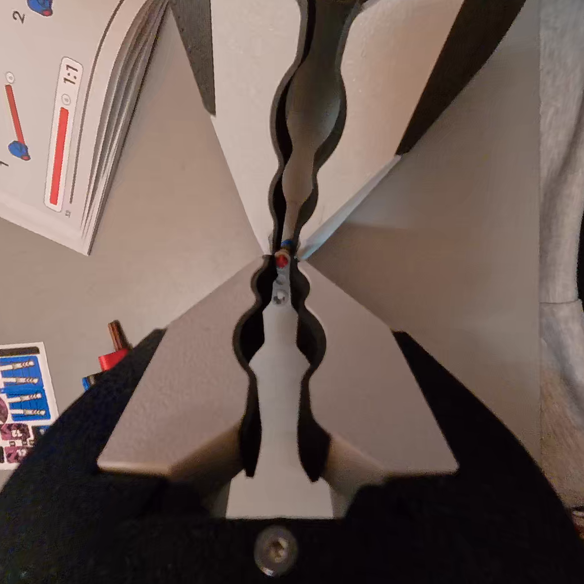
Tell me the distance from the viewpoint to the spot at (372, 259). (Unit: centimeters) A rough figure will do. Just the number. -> 19
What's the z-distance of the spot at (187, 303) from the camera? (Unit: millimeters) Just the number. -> 197
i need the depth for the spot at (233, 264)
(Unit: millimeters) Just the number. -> 193
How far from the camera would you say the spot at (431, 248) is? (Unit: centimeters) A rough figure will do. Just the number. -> 19
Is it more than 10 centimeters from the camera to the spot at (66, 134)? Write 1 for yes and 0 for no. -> 1
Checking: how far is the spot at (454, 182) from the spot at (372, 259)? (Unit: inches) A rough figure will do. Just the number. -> 2
